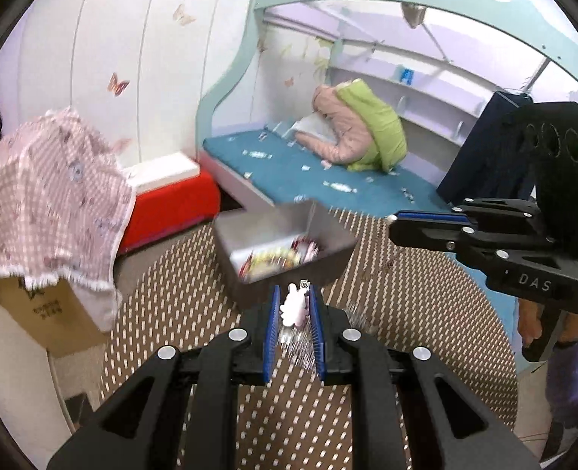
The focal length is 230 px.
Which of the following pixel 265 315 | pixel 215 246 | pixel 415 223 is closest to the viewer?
pixel 265 315

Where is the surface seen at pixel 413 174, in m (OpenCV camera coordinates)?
(0.921, -0.448, 1.505)

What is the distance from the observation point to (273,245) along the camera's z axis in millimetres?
324

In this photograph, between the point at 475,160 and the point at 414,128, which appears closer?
the point at 475,160

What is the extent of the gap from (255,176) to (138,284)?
90.9cm

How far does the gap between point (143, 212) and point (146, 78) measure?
740mm

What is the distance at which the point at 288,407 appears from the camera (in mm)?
167

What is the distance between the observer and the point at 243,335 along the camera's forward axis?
0.078 m

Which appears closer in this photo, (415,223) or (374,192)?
(415,223)

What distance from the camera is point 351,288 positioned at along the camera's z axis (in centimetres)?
28.8

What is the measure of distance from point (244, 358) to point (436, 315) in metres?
0.305

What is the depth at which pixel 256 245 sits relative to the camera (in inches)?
12.25

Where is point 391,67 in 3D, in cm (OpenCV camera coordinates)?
(77.8, -127.6, 129.0)

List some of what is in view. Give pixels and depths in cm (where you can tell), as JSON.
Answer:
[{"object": "open grey metal box", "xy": [324, 230], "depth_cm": 31.1}, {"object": "brown polka-dot worktop", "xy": [425, 310], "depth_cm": 27.2}, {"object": "small white charm", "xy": [292, 309], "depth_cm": 11.8}, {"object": "thin chain", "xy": [388, 259]}]

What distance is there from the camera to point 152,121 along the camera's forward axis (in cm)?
104.5

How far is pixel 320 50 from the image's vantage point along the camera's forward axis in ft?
4.773

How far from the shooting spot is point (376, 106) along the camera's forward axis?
1205 millimetres

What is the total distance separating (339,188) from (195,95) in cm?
101.7
